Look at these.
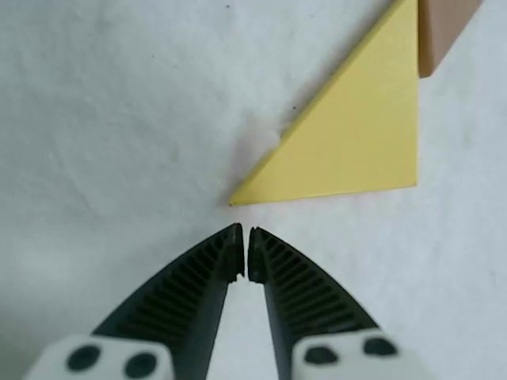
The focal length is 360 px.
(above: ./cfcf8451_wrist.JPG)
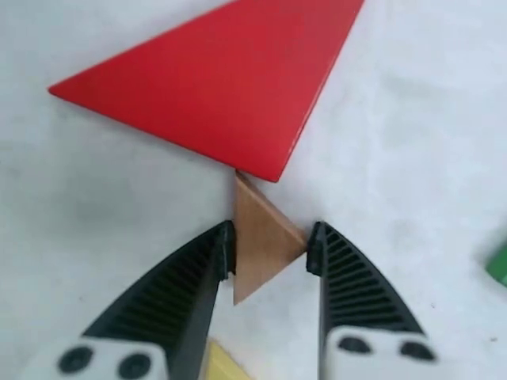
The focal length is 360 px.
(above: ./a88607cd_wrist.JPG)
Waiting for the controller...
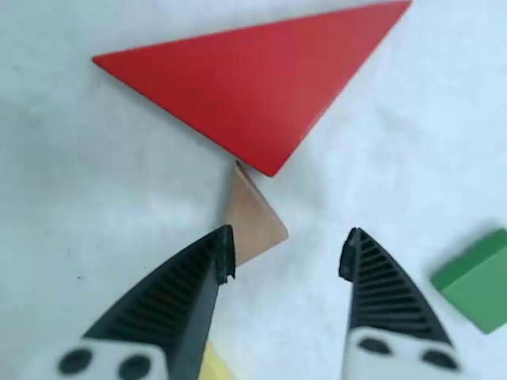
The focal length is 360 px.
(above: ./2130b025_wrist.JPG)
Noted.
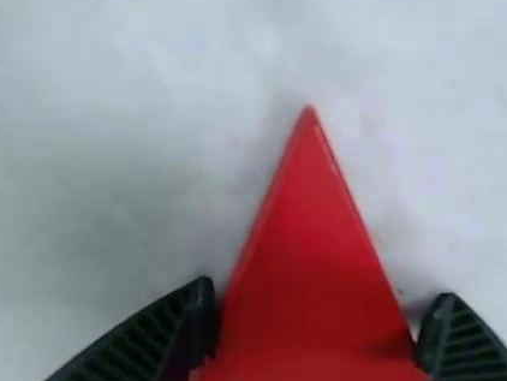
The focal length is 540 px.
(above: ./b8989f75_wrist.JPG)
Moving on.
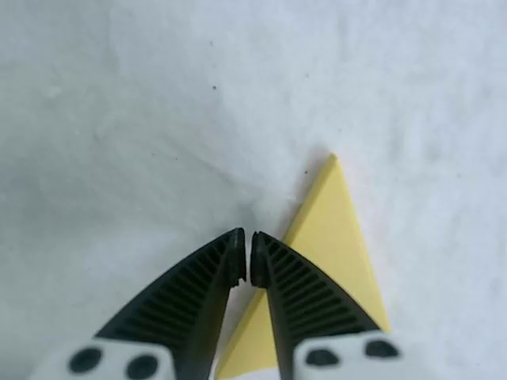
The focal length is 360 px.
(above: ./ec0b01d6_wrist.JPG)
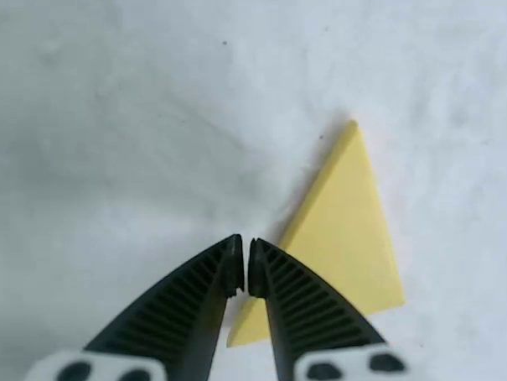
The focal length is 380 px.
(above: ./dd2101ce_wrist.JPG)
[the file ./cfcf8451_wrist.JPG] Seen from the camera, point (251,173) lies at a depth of 14 cm.
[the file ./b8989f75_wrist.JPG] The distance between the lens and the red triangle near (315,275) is 12 cm.
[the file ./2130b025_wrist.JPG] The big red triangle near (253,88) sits 12 cm from the camera.
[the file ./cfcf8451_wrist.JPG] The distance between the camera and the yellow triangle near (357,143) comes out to 13 cm.
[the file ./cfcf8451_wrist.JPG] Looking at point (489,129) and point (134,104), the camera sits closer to point (134,104).
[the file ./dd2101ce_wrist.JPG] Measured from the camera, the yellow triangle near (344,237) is 13 cm away.
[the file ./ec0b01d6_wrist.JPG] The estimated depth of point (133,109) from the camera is 12 cm.
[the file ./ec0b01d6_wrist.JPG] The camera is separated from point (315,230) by 12 cm.
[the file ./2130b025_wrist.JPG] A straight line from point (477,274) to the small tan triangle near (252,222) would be 9 cm long.
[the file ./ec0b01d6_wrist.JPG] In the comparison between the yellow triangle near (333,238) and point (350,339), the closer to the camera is point (350,339).
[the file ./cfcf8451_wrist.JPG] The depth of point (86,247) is 13 cm.
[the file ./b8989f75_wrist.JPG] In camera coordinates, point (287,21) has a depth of 10 cm.
